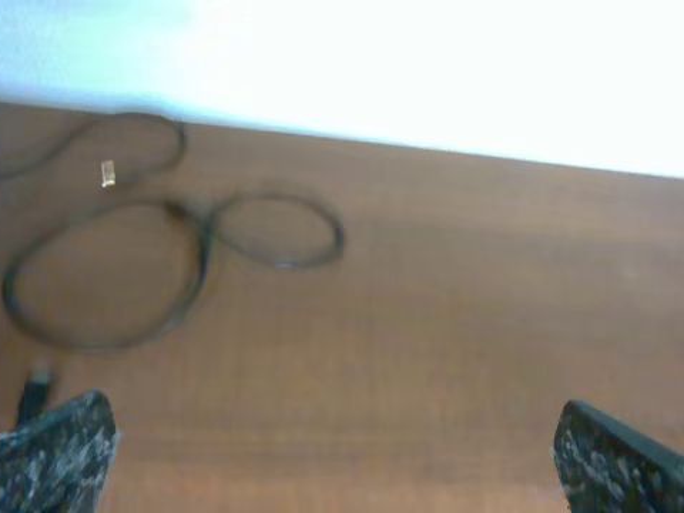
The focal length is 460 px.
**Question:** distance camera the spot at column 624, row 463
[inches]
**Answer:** about 2.9 inches

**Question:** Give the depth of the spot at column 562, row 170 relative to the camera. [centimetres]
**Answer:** about 62.3 centimetres

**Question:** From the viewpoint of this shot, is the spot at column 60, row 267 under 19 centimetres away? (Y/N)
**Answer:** N

